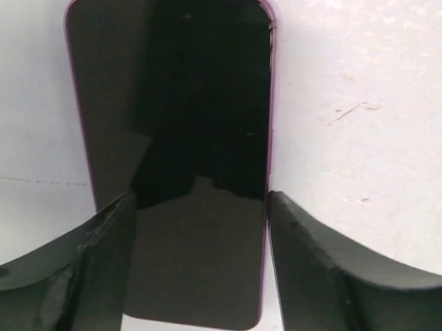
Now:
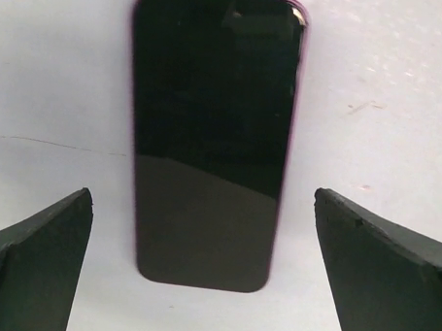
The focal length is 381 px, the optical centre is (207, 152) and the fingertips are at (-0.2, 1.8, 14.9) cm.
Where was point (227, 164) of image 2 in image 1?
[200, 188]
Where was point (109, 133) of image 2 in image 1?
[64, 161]
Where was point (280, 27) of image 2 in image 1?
[243, 26]
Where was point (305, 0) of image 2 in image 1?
out of view
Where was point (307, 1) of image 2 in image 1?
out of view
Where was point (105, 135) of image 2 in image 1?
[60, 163]
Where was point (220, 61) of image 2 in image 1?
[175, 72]
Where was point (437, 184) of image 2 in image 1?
out of view
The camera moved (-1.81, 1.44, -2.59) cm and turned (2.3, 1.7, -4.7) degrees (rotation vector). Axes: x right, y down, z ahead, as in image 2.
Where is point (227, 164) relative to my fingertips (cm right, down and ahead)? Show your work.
Match in image 1: (200, 188)
Lens distortion: small
Without the rotation = (200, 188) rotated by (-2.3, -1.7, 4.7) degrees = (185, 202)
Disparity in x = 185 - 227 = -42 px
Pixels from centre = 185 - 207 = -22 px
Depth = (focal length * move right - pixels from centre * move ahead) / disparity = (381 * (-1.81) - (-22) * (-2.59)) / (-42) = (-689.61 - 56.98) / (-42) = -746.59 / (-42) = 17.8 cm
Right of the camera = (x - centre x) * depth / focal length = (227 - 207) * 17.8 / 381 = 0.9 cm
Down from the camera = (y - centre y) * depth / focal length = (164 - 152) * 17.8 / 381 = 0.6 cm
Offset = (right, down, depth) - fingertips = (0.9, 0.6, 17.8) - (-0.2, 1.8, 14.9) = (1.1, -1.2, 2.9) cm
If I closed now, would that point be between the fingertips? no
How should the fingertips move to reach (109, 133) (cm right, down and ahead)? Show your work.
Match in image 1: (64, 161)
Lens distortion: small
Without the rotation = (64, 161) rotated by (-2.3, -1.7, 4.7) degrees = (50, 164)
Disparity in x = 50 - 109 = -59 px
Pixels from centre = 50 - 207 = -157 px
Depth = (focal length * move right - pixels from centre * move ahead) / disparity = (381 * (-1.81) - (-157) * (-2.59)) / (-59) = (-689.61 - 406.63) / (-59) = -1096.24 / (-59) = 18.6 cm
Right of the camera = (x - centre x) * depth / focal length = (109 - 207) * 18.6 / 381 = -4.8 cm
Down from the camera = (y - centre y) * depth / focal length = (133 - 152) * 18.6 / 381 = -0.9 cm
Offset = (right, down, depth) - fingertips = (-4.8, -0.9, 18.6) - (-0.2, 1.8, 14.9) = (-4.6, -2.7, 3.7) cm
If I closed now, would that point be between the fingertips? no
